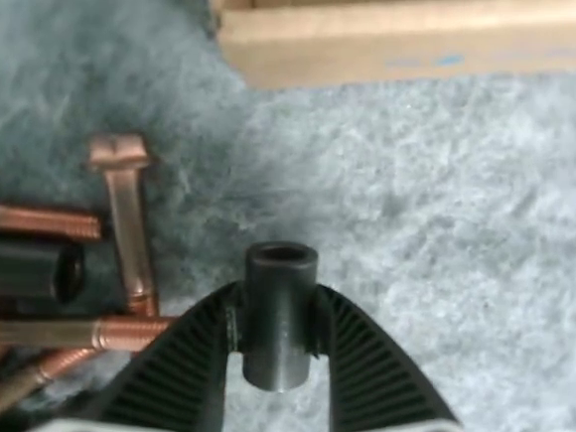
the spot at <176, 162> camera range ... 13.1 cm.
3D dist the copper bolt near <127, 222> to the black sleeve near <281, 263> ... 4.9 cm.
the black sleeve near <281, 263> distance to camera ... 10.5 cm.
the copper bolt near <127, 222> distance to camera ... 12.6 cm.
